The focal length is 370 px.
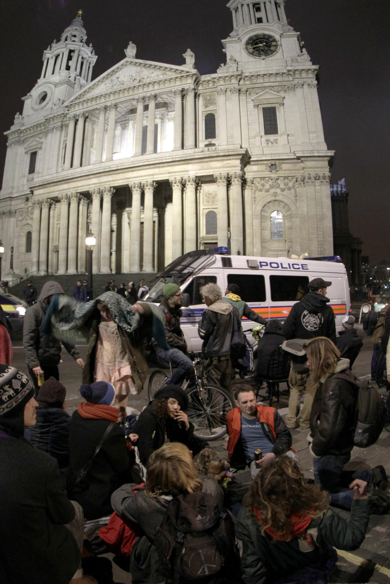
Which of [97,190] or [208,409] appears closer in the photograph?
[208,409]

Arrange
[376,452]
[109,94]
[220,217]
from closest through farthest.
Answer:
[376,452]
[220,217]
[109,94]

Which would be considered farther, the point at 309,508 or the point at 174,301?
the point at 174,301

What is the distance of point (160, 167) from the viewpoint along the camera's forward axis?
32.2 m

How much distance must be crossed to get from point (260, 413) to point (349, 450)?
2.76ft

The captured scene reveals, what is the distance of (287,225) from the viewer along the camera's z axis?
31.3m

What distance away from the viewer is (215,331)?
17.4 ft

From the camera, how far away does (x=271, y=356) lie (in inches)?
223

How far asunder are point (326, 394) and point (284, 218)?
2980 cm

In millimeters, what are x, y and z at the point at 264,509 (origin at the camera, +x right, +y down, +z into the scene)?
(406, 1278, 2190)

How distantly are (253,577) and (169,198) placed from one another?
35.1 meters

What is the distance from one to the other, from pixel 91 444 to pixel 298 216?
30.6 m

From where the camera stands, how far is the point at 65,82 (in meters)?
45.3

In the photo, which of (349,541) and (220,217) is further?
(220,217)

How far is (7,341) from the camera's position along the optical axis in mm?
4928

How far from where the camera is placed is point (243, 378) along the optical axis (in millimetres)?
8377

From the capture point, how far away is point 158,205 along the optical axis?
117 feet

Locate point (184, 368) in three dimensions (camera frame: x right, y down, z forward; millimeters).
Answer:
(-147, 1019, 4892)

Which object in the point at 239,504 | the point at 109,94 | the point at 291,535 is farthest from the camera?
the point at 109,94

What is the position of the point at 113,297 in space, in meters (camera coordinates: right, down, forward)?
(-0.92, 0.06, 4.10)

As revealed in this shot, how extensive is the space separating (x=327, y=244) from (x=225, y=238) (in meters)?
8.25

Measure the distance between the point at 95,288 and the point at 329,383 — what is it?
27.9 m

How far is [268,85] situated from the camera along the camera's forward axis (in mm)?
33172
